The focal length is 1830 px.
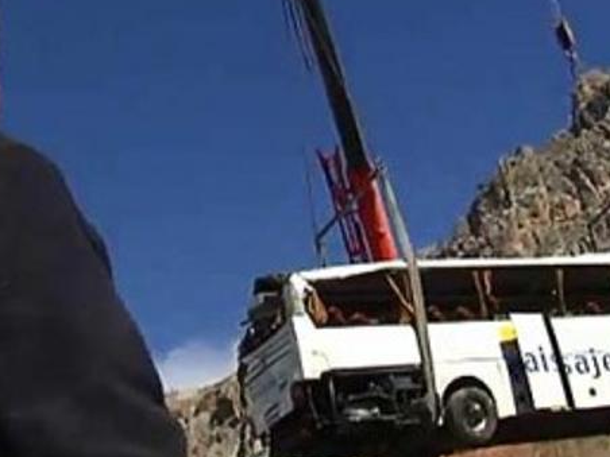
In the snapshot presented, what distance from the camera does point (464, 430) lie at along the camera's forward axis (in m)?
17.8

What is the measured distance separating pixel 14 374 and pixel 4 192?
25 cm

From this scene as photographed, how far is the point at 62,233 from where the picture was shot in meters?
2.32

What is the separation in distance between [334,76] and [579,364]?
7582 mm

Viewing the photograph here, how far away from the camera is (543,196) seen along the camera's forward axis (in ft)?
176

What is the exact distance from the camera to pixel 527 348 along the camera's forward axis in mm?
18468

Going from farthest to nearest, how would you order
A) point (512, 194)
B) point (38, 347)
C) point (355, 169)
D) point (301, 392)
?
point (512, 194) > point (355, 169) > point (301, 392) > point (38, 347)

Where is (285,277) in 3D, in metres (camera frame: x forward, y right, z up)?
(17.83, -0.19, -0.47)

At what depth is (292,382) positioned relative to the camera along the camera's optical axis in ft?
57.7

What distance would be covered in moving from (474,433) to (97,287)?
1586cm

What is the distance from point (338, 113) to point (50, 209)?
892 inches

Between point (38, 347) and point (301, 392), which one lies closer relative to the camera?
point (38, 347)

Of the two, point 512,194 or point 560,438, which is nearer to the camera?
point 560,438

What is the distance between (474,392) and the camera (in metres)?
18.2

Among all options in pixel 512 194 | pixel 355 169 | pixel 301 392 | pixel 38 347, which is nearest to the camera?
pixel 38 347

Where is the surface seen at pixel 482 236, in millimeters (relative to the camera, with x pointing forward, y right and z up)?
(53187, 5137, -236)

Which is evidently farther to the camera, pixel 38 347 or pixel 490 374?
pixel 490 374

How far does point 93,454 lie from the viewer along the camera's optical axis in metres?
2.18

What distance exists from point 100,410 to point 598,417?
1725 cm

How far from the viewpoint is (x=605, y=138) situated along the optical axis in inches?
2131

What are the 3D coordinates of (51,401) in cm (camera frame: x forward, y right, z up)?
(218, -30, -21)

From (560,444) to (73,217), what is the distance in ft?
71.7

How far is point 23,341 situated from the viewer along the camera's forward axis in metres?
2.20
